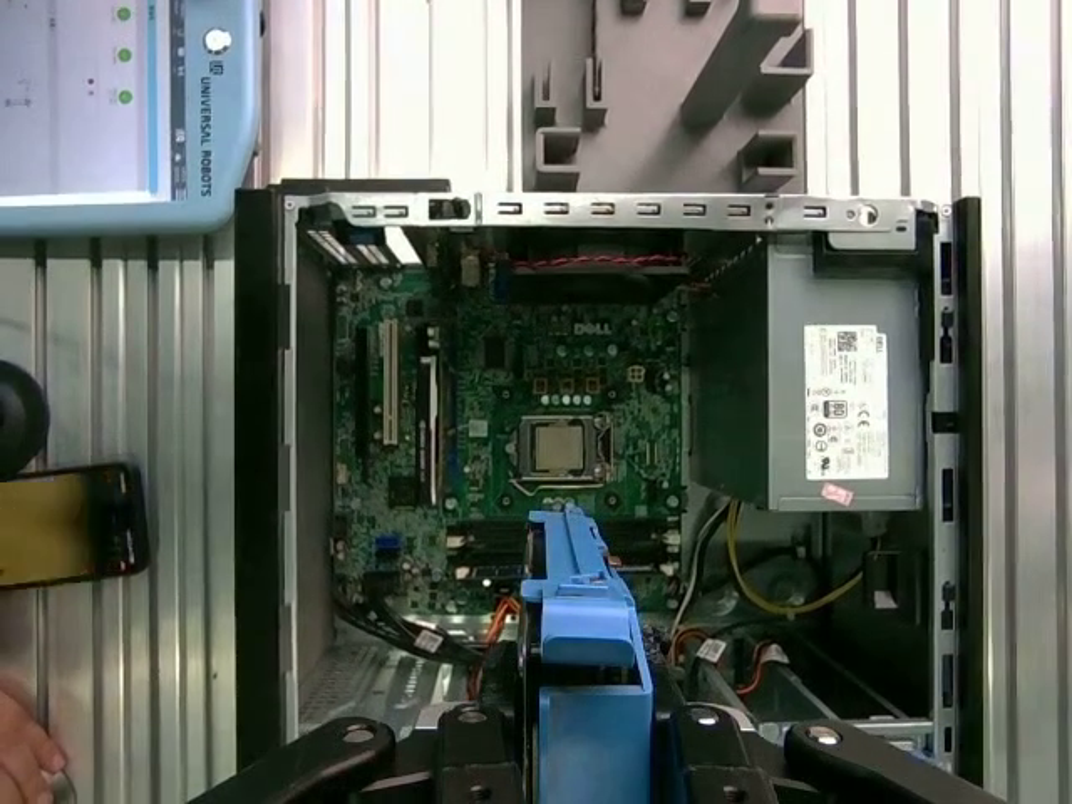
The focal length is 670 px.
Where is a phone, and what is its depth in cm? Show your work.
Location: (72, 523)
Edges: (64, 470), (76, 580)
Apparent size = sqrt((76 - 64)^2 + (580 - 470)^2) = 111 px
True size ≈ 7.7 cm
Depth = focal length * true size / apparent size = 670 * 7.7 / 111 = 46.5 cm
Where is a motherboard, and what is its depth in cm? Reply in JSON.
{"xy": [489, 409], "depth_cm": 46.5}
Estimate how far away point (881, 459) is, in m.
0.332
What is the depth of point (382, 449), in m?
0.461
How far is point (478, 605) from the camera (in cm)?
46.1
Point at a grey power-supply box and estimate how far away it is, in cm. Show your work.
Location: (809, 372)
Edges: (808, 237), (808, 510)
Apparent size = 510 - 237 = 273 px
True size ≈ 13.7 cm
Depth = focal length * true size / apparent size = 670 * 13.7 / 273 = 33.6 cm
